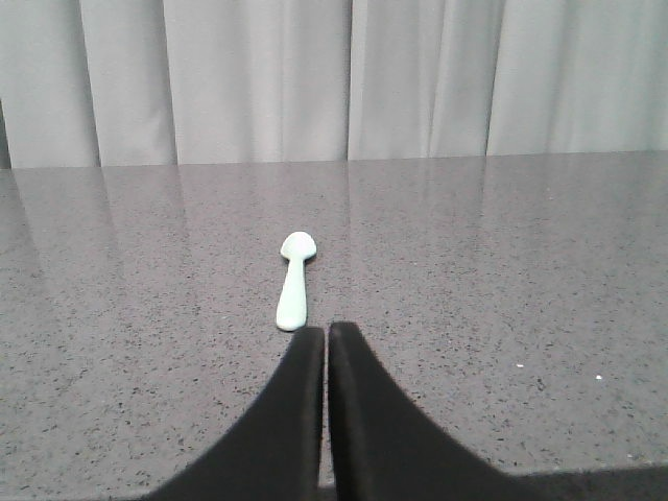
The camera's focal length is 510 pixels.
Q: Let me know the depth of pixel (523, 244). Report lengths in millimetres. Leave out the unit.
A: 505
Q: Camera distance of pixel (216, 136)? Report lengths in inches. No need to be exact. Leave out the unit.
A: 33
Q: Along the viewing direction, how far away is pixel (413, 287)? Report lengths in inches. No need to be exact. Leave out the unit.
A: 17
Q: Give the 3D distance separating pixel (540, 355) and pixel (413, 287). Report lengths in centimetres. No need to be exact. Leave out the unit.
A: 12
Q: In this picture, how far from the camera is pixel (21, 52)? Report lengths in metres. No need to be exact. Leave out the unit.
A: 0.76
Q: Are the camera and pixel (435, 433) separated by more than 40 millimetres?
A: Yes.
